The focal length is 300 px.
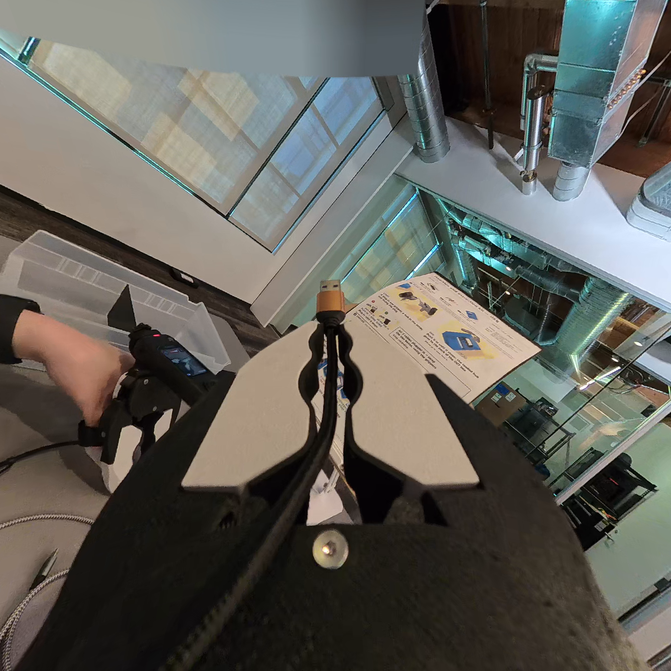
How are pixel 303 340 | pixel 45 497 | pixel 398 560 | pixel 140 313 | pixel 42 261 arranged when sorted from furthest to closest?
pixel 140 313 > pixel 42 261 > pixel 45 497 > pixel 303 340 > pixel 398 560

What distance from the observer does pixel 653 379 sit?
11.641 feet

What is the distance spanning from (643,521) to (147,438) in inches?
202.63

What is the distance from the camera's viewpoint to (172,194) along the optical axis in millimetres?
2625

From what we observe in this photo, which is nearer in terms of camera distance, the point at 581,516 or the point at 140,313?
the point at 140,313

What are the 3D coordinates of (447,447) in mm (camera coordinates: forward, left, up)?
(72, -27, -27)

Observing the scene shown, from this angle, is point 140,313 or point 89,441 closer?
point 89,441

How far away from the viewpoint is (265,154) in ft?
9.62

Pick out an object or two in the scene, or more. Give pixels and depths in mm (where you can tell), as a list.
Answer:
- black cable (327, 389)
- clear plastic bin (75, 277)
- printed sheet (441, 331): 563 mm

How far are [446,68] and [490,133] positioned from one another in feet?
2.96

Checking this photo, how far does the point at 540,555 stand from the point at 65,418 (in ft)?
1.60

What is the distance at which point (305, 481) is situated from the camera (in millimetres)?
70

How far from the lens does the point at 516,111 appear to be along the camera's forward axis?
9.818 feet

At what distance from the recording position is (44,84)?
6.157ft

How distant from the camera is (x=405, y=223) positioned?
4.85 m

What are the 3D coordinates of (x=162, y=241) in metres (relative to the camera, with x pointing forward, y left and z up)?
(2.807, 1.622, 0.872)

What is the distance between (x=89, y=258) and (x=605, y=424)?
576.1cm

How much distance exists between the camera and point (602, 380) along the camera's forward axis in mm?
4339
